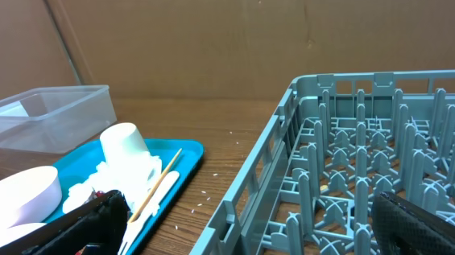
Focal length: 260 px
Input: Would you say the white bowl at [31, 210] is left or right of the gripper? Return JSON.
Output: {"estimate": "left"}
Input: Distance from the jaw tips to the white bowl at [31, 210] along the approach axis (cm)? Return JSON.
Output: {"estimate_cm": 19.2}
